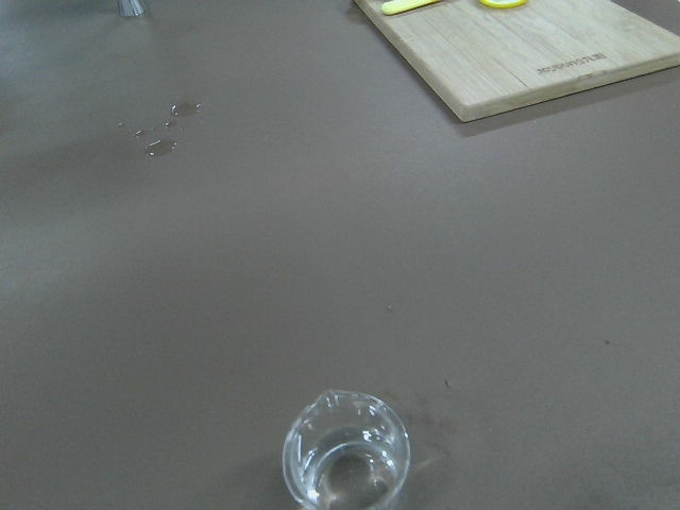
Of the surface at (x=651, y=106) and the surface at (x=133, y=258), the more distant from the viewpoint is the surface at (x=651, y=106).
From where the picture was taken, the surface at (x=555, y=196) is about 0.36 metres away.
The actual distance between the surface at (x=38, y=325) and the surface at (x=383, y=168) is close to 0.28 metres.
Going straight from the surface at (x=133, y=258) to the surface at (x=555, y=196) covers 0.31 metres.
From the surface at (x=469, y=184) to the surface at (x=52, y=60) it is 0.56 metres.
